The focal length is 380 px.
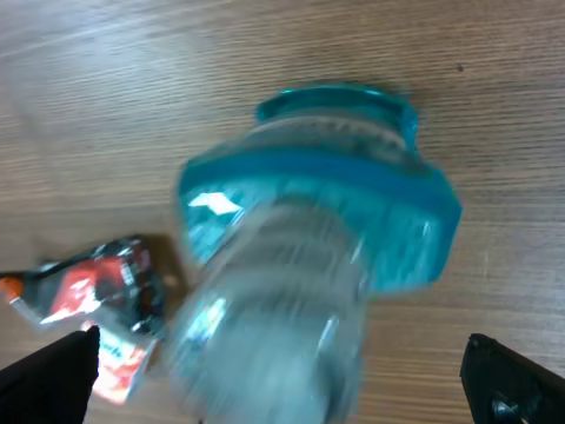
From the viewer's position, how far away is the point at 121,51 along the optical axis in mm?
218

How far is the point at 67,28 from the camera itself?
0.22m

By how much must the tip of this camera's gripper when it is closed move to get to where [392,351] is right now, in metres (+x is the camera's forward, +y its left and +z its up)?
(0.178, -0.080, -0.065)

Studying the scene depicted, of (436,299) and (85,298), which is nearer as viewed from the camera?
(436,299)

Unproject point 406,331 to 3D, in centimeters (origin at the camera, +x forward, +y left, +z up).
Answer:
(26.3, -8.6, -8.2)

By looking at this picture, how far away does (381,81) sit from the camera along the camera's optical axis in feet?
0.65

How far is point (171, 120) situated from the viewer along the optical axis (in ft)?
0.76

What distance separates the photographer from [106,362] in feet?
0.96

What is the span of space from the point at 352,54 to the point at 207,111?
0.09 meters

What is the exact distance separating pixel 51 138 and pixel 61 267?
0.10 m

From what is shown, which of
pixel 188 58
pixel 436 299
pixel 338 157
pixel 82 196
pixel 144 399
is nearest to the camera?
pixel 338 157

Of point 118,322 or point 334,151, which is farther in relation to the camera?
point 118,322

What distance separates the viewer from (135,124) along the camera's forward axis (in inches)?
9.28

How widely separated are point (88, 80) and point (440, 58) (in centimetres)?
20.1

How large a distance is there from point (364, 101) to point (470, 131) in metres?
0.06

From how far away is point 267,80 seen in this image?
0.21 meters

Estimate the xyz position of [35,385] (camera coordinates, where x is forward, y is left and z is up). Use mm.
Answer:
(72, 47, -33)

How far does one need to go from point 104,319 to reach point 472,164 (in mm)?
271

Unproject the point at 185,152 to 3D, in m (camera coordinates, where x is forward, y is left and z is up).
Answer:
(0.238, 0.061, 0.037)

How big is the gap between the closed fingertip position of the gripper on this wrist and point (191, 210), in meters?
0.04

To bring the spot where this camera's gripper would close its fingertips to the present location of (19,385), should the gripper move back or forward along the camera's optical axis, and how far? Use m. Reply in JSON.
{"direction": "back", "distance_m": 0.027}

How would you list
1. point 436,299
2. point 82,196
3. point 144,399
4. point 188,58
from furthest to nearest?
point 144,399
point 82,196
point 436,299
point 188,58

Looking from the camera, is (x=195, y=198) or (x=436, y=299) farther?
(x=436, y=299)

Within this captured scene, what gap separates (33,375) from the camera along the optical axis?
7.1 cm

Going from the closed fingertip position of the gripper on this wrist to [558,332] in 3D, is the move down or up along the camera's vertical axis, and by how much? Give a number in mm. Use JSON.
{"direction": "down", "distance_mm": 42}

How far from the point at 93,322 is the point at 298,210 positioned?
26.3 centimetres

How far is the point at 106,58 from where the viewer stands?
22.1 centimetres
